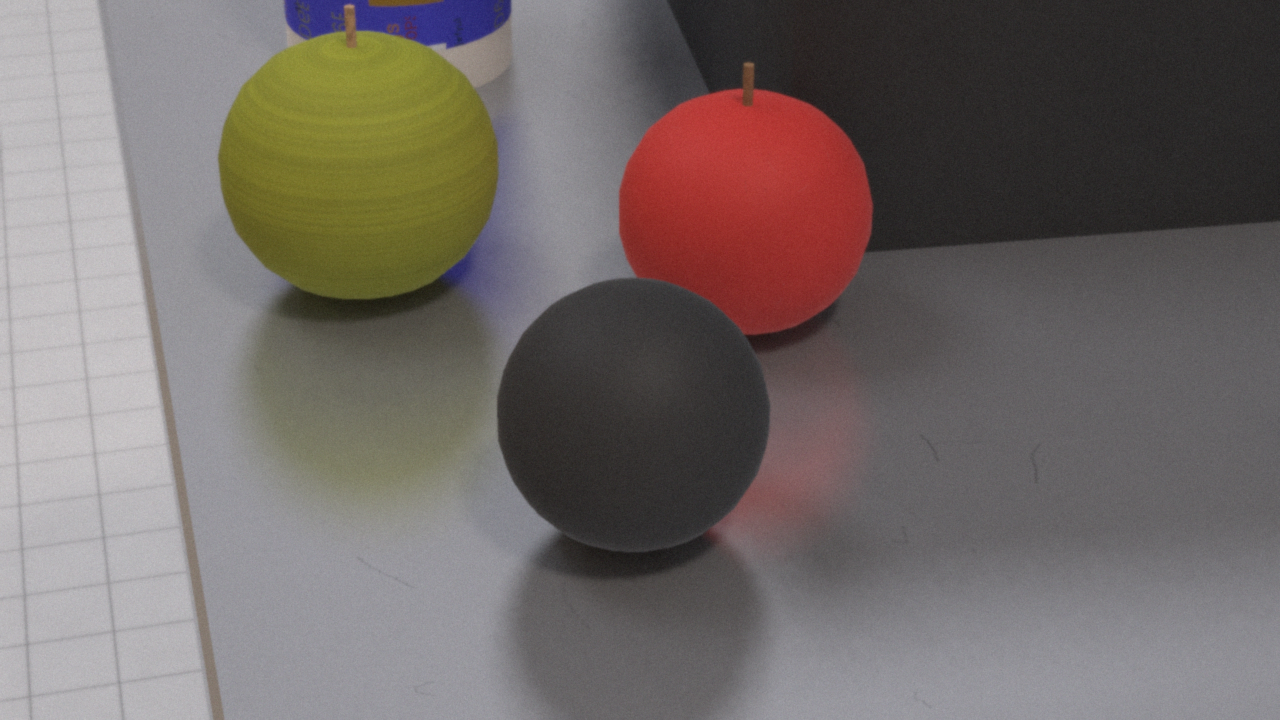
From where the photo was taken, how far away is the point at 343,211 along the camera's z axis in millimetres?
541

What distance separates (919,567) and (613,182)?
7.60 inches

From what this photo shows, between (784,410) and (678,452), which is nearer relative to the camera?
(678,452)

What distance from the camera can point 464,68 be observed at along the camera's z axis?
685mm

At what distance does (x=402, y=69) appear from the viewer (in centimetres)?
55.0

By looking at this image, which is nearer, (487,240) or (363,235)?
(363,235)

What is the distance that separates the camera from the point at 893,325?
0.568 metres

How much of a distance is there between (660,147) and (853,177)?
4.6 centimetres

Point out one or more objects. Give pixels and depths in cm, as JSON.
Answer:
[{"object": "ball", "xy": [633, 415], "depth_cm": 44.9}]

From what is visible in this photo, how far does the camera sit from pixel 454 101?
0.554 metres

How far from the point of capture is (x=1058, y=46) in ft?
1.902

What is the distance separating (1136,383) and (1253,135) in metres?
0.097

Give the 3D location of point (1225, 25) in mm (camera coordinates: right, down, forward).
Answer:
(148, -85, 584)

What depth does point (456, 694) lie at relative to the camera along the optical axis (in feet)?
1.456

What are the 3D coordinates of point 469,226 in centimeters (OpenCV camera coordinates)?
(-4.1, -3.2, 56.1)

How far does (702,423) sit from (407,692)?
77 millimetres

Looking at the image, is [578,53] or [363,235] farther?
[578,53]

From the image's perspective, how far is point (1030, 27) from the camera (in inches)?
22.67
